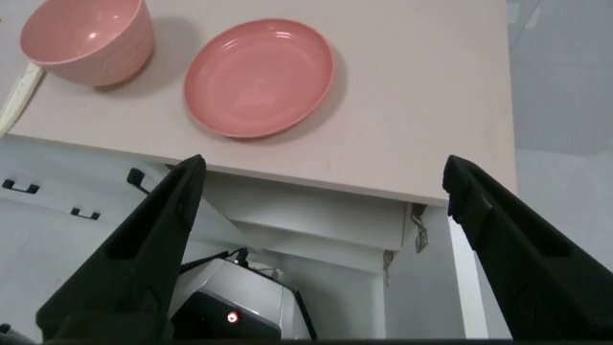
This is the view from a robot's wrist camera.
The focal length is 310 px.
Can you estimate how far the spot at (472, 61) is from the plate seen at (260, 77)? About 23.1 centimeters
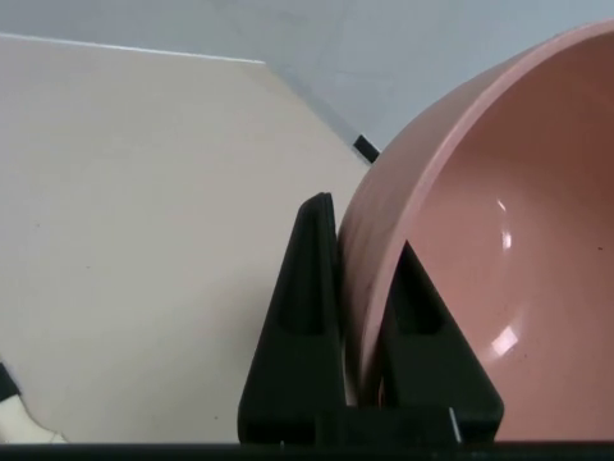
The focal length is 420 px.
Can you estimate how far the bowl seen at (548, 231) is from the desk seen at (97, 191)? About 42.9 centimeters
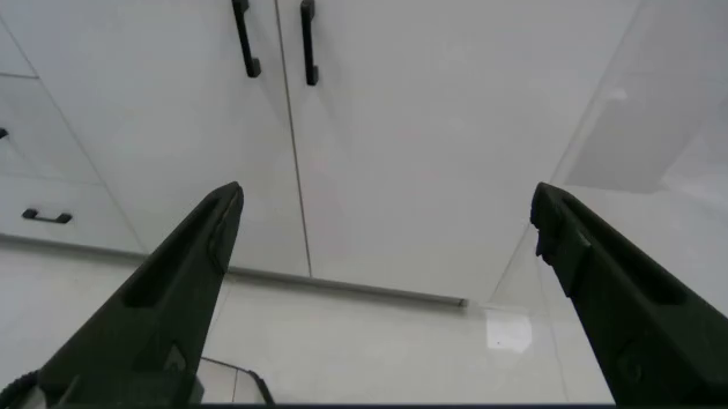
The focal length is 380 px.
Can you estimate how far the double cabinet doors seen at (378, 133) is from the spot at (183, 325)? About 47.5 centimeters
